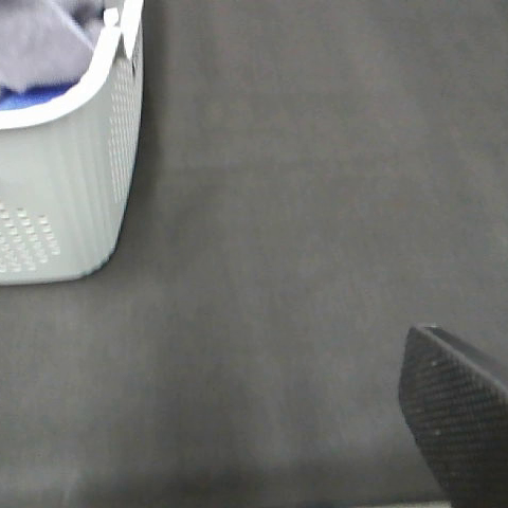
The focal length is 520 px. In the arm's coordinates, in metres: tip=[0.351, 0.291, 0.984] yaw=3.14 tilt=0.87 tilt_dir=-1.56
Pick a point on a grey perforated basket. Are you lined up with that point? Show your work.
Grey perforated basket: pixel (17, 212)
Where the gripper would land if lowered straight down: (188, 468)
Offset right in the image ≈ -0.103 m
Offset up in the image ≈ 0.129 m
Image right, in the arm's axes = (cos(yaw), sin(yaw)) = (cos(3.14), sin(3.14)) = (-1.000, 0.002)
Image up, in the arm's axes = (-sin(yaw), cos(yaw)) = (-0.002, -1.000)
Move = offset right × image right + offset up × image up = -0.103 × (-1.000, 0.002) + 0.129 × (-0.002, -1.000) = (0.103, -0.129) m
Target = tip + move = (0.351, 0.291) + (0.103, -0.129) = (0.454, 0.162) m
Length of the move = √(0.103² + (-0.129)²) = 0.165 m
Lined up (within 0.02 m)? 0.165 ≥ 0.02, so no
